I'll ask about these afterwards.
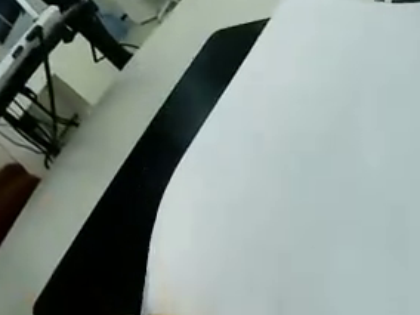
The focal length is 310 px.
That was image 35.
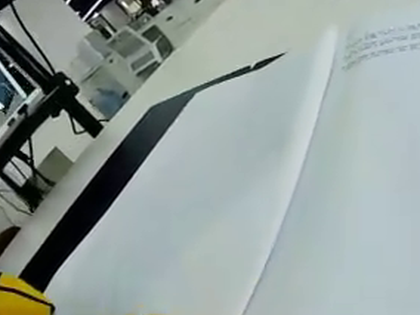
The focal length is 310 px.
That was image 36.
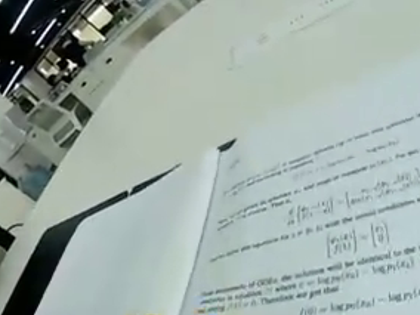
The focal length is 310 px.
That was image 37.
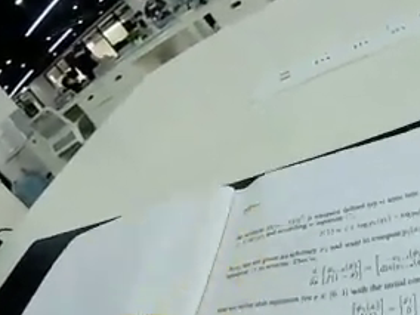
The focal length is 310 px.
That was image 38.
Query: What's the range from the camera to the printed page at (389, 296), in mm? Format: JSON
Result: {"answer_mm": 84}
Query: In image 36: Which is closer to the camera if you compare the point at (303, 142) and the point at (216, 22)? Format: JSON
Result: {"answer": "point at (303, 142)"}
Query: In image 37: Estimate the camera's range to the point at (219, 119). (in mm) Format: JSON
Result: {"answer_mm": 251}
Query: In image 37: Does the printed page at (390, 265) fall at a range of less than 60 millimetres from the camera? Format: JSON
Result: {"answer": false}
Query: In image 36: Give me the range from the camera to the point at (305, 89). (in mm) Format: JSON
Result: {"answer_mm": 201}
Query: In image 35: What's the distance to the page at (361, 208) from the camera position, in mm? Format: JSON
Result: {"answer_mm": 119}
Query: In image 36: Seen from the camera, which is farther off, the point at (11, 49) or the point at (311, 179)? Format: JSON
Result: {"answer": "point at (11, 49)"}
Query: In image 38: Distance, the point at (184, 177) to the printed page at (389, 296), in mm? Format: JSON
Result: {"answer_mm": 192}
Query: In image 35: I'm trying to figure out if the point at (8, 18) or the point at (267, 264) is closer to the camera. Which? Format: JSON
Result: {"answer": "point at (267, 264)"}
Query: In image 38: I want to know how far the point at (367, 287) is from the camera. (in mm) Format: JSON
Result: {"answer_mm": 91}
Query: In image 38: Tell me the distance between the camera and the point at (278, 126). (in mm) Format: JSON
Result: {"answer_mm": 234}
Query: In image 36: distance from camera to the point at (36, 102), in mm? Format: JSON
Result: {"answer_mm": 411}
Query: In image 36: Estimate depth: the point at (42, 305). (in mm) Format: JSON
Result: {"answer_mm": 177}
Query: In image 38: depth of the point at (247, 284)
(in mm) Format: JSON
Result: {"answer_mm": 122}
